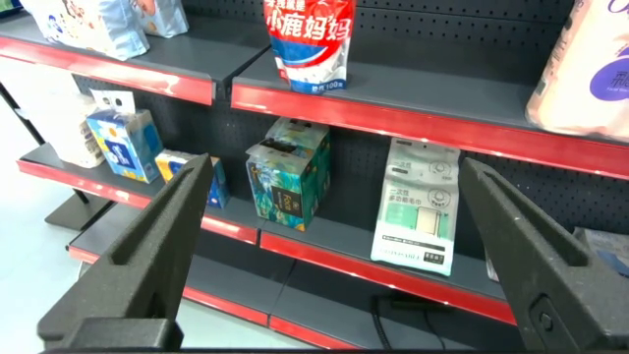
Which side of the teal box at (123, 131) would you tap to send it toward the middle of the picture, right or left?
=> left
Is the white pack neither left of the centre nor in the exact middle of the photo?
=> yes
